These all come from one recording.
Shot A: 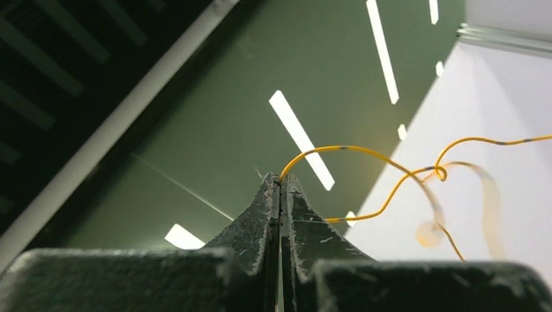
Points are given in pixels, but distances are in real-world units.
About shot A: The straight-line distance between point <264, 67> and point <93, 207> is 0.74 m.
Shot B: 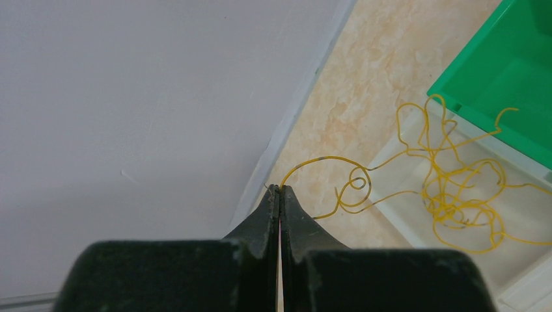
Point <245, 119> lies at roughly 0.53 m from the camera.
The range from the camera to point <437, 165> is 0.33 m.
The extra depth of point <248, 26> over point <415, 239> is 0.18 m.
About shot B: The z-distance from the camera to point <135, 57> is 0.39 m.
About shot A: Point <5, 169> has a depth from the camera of 1.29 m.
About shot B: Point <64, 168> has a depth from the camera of 0.41 m.
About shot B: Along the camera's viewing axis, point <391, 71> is 0.41 m out.
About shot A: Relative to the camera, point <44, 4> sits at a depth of 1.21 m.
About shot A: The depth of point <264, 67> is 1.31 m.
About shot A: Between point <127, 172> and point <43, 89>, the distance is 0.40 m.
